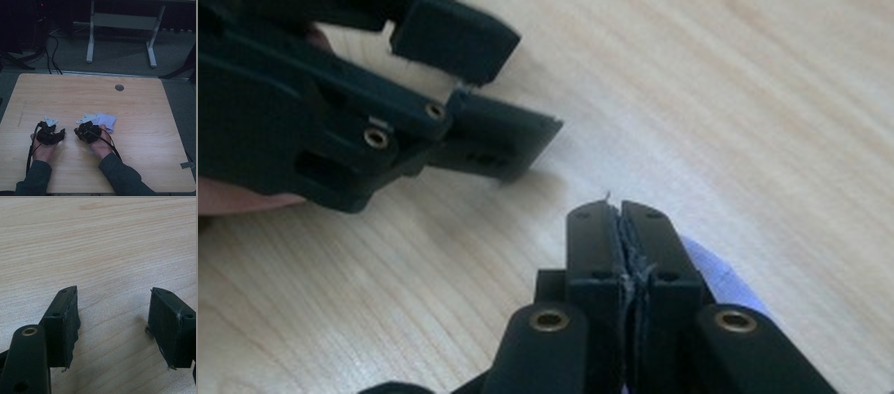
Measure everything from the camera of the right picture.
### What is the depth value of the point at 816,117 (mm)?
around 171 millimetres

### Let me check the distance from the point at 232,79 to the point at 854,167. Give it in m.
around 0.17 metres

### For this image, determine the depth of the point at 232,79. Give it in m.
around 0.09 metres

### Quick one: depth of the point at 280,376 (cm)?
around 14 centimetres

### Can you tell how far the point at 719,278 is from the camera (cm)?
around 13 centimetres

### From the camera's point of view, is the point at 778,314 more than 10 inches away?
no

